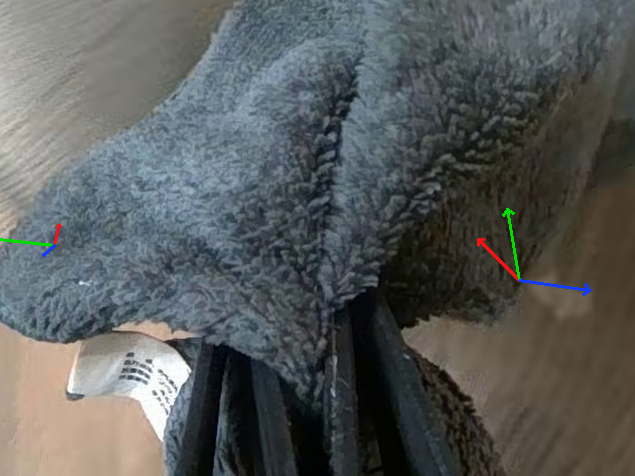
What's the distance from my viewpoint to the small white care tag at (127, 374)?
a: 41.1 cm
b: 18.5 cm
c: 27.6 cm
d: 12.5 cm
d
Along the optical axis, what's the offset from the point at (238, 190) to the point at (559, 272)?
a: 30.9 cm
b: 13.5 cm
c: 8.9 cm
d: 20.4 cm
b
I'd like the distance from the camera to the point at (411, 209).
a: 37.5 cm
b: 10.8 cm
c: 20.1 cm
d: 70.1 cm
b
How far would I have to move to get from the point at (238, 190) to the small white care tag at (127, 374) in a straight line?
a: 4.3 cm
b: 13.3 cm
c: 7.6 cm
a
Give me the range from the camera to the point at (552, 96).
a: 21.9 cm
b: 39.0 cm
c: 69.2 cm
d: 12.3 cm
d
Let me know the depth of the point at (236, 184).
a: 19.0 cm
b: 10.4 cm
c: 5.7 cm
b
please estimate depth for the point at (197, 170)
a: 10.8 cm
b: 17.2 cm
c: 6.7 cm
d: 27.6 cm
a
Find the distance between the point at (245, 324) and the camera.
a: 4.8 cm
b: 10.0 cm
b
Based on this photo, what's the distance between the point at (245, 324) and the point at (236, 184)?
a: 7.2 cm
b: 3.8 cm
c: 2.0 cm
c
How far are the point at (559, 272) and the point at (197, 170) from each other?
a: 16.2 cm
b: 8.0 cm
a
